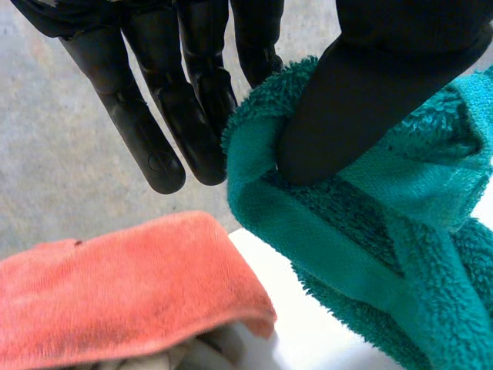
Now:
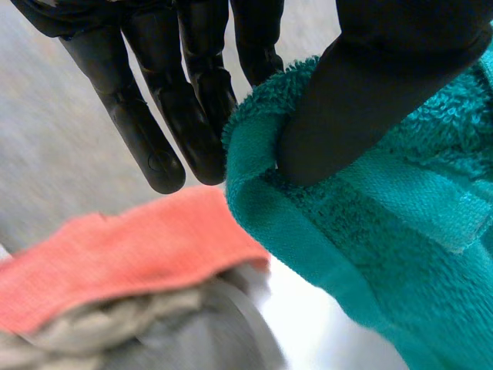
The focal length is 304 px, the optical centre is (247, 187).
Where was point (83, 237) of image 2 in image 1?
[19, 272]
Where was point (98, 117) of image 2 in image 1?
[91, 130]
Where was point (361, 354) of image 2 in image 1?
out of view
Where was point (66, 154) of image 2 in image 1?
[51, 169]
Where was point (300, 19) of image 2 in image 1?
[322, 35]
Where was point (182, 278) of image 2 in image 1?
[144, 343]
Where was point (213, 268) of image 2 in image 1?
[190, 331]
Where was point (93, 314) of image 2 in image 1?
out of view
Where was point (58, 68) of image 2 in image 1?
[51, 74]
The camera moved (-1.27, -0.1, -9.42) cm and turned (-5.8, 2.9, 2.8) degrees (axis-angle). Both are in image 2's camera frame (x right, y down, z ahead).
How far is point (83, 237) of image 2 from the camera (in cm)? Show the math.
In image 1: (19, 272)
Lens distortion: small
Corrected for the turn = (19, 272) rotated by (5.8, -2.9, -2.8) degrees = (4, 254)
Parallax in x = 4 - 83 = -79 px
Pixels from centre = 4 - 247 = -243 px
Depth = (focal length × move right - pixels from centre × move ahead) / parallax = (304 × (-1.27) - (-243) × (-9.42)) / (-79) = (-386.08 - 2289.06) / (-79) = -2675.14 / (-79) = 33.9 cm
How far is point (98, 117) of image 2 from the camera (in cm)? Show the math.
In image 1: (91, 130)
Lens distortion: small
Corrected for the turn = (91, 130) rotated by (5.8, -2.9, -2.8) degrees = (63, 104)
Parallax in x = 63 - 98 = -35 px
Pixels from centre = 63 - 247 = -184 px
Depth = (focal length × move right - pixels from centre × move ahead) / parallax = (304 × (-1.27) - (-184) × (-9.42)) / (-35) = (-386.08 - 1733.28) / (-35) = -2119.36 / (-35) = 60.6 cm
